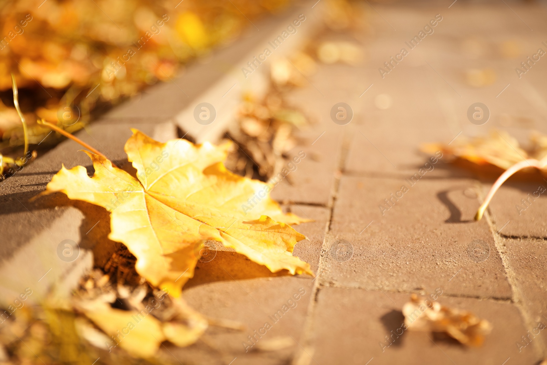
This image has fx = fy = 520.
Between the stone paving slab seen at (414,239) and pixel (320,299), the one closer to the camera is pixel (320,299).
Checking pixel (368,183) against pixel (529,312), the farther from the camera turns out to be pixel (368,183).
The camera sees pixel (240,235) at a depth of 10.5 inches.
